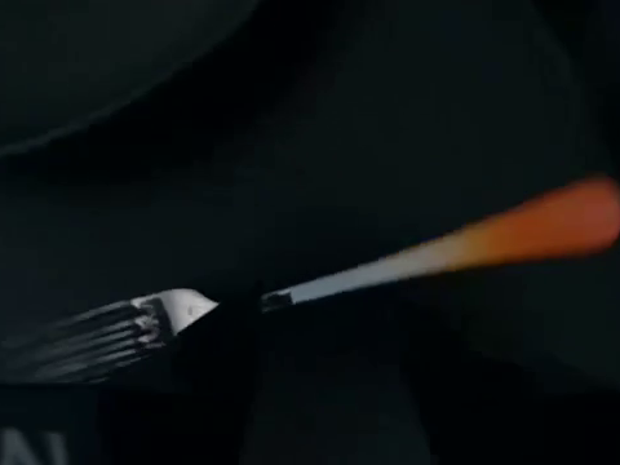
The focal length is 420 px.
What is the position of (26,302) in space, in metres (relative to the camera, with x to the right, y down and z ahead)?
(-0.089, 0.022, 0.128)

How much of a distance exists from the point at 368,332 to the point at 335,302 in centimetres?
1.3

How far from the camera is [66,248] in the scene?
5.06 inches

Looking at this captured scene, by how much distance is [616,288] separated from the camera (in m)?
0.123

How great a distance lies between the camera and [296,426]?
0.123 m

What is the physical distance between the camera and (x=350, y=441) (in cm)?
12.4

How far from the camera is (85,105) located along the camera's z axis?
0.130m

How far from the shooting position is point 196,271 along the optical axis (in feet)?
0.420

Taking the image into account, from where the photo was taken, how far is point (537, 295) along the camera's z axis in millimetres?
122

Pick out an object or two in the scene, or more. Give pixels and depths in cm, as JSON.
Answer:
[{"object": "fork", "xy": [399, 271], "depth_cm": 12.4}]

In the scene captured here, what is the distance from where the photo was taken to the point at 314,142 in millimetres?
128

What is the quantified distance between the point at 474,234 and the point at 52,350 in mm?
134

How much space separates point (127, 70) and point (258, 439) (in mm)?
121

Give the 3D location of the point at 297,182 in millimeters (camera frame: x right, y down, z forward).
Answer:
(-4, -15, 127)

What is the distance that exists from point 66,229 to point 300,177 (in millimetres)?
75
